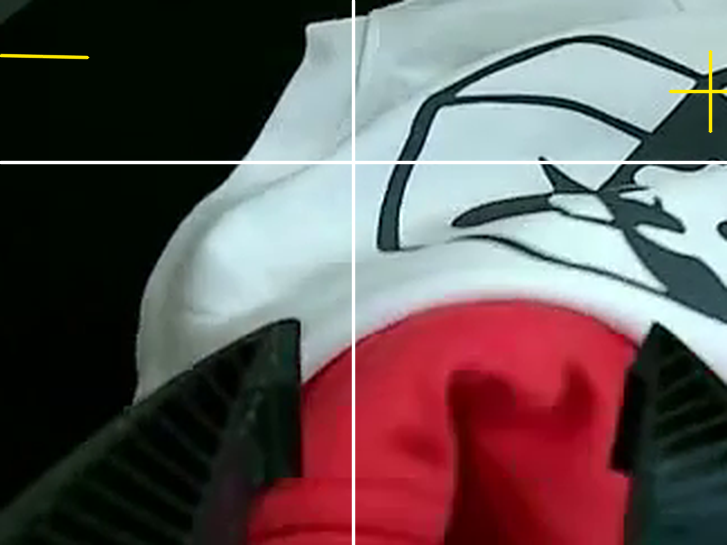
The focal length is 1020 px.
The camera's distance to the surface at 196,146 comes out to 33.6 centimetres.
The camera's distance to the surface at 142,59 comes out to 35.3 centimetres.
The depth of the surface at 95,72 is 35.3 centimetres.
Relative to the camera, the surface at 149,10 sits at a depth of 36.2 centimetres.
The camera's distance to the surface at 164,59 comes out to 35.2 centimetres.
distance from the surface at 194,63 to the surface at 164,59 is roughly 1.1 centimetres
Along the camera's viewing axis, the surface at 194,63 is 35.0 centimetres out.
